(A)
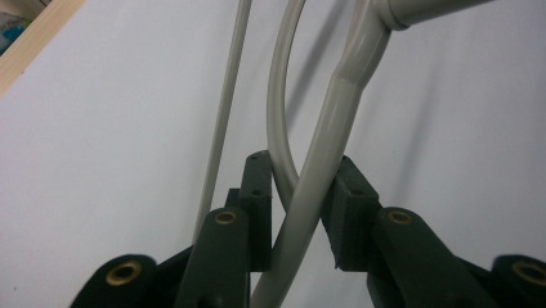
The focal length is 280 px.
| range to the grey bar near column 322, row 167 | 8 cm. |
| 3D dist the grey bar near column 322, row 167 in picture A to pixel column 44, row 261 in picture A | 24 cm. |
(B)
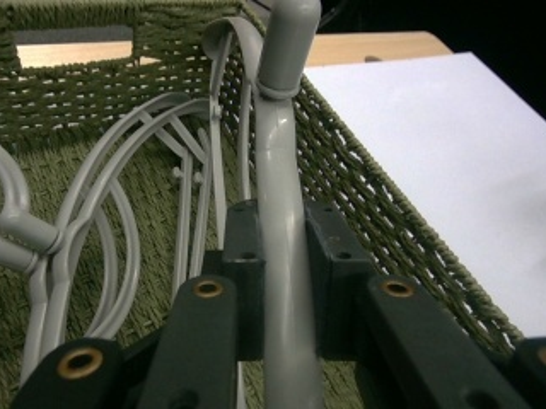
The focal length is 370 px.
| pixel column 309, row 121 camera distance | 28 cm. |
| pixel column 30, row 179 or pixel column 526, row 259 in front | Pixel column 30, row 179. |
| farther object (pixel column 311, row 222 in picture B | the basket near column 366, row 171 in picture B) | The basket near column 366, row 171 in picture B. |
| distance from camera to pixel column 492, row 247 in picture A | 16 cm. |
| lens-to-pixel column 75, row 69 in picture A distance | 29 cm. |
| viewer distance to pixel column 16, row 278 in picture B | 23 cm. |
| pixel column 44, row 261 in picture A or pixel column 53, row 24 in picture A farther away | Pixel column 53, row 24 in picture A. |
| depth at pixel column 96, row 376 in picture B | 5 cm. |
